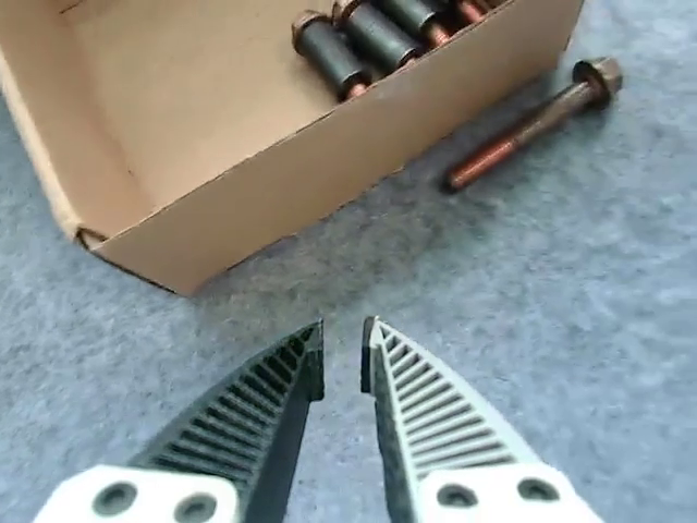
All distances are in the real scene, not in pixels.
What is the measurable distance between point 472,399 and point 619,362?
0.10 metres

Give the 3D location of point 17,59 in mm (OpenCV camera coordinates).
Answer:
(-118, -72, 175)

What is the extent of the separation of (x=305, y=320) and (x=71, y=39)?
0.646 feet

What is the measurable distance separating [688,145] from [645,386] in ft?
0.30

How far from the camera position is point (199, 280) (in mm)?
191

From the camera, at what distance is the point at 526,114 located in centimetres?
19.2

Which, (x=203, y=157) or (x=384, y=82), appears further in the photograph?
(x=203, y=157)

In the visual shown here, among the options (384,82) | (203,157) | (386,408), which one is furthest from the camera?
(203,157)

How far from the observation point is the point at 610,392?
164 mm

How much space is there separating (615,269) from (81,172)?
187 millimetres

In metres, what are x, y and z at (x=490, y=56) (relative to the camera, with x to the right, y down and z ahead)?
(0.049, -0.070, 0.168)

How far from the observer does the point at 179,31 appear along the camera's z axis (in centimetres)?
24.4

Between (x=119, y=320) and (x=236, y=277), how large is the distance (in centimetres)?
5.2

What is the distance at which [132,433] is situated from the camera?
18.6 cm

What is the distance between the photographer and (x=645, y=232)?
17.6 centimetres

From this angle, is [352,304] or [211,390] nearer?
[211,390]

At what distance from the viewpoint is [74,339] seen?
0.20 metres

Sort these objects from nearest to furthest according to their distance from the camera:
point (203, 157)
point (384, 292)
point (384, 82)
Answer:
point (384, 82), point (384, 292), point (203, 157)

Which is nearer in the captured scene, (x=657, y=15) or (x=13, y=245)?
(x=657, y=15)

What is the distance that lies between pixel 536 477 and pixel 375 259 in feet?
0.40

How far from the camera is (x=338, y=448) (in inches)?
6.79

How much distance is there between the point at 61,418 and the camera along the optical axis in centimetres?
19.3

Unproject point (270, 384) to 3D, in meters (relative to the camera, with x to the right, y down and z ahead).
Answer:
(-0.017, 0.027, 0.109)
